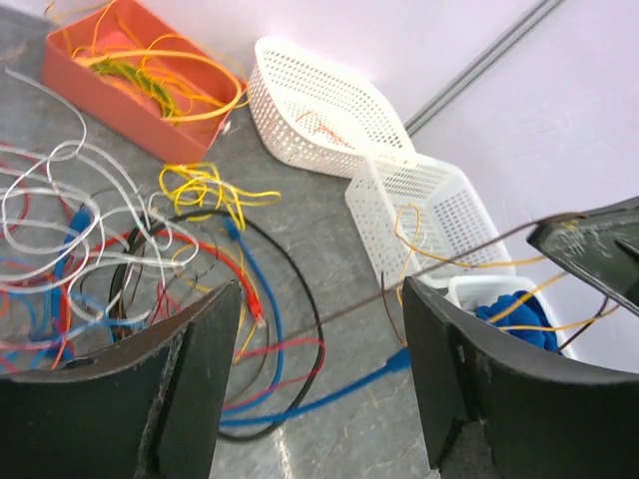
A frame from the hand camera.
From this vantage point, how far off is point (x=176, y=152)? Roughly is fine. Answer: 19 inches, roughly.
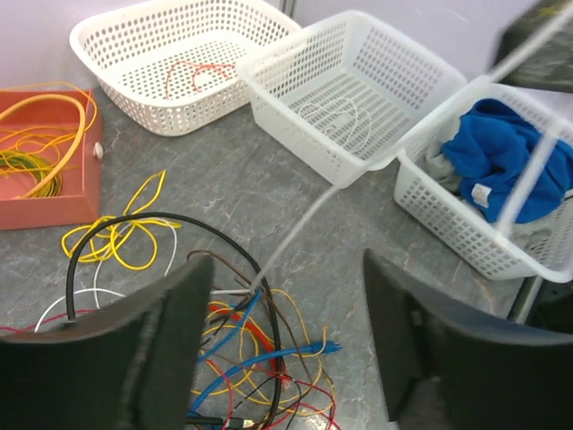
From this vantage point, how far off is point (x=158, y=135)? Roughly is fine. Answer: 21 inches, roughly.
